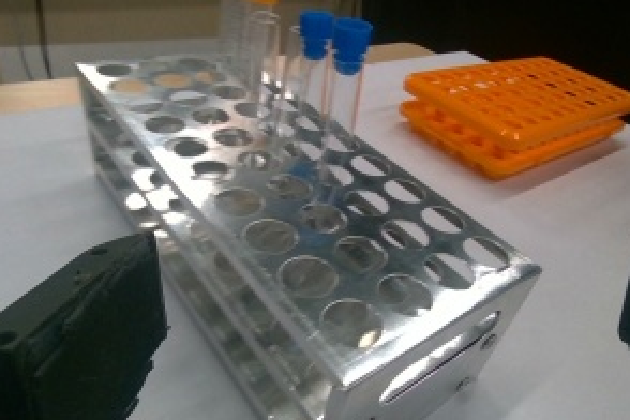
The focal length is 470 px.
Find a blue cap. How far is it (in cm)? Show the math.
Location: (350, 28)
Opposite edges: (353, 20), (353, 73)
Size in pixels = 73 - 20 = 53 px
True size ~ 2.3 cm
Distance from the camera = focal length * true size / size in pixels = 470 * 2.3 / 53 = 20.4 cm
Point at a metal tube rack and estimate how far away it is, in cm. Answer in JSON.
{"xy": [354, 290], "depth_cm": 15.2}
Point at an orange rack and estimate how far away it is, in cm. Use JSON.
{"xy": [511, 112], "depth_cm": 39.1}
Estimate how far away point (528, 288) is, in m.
0.18
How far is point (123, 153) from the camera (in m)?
0.25
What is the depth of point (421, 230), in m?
0.19
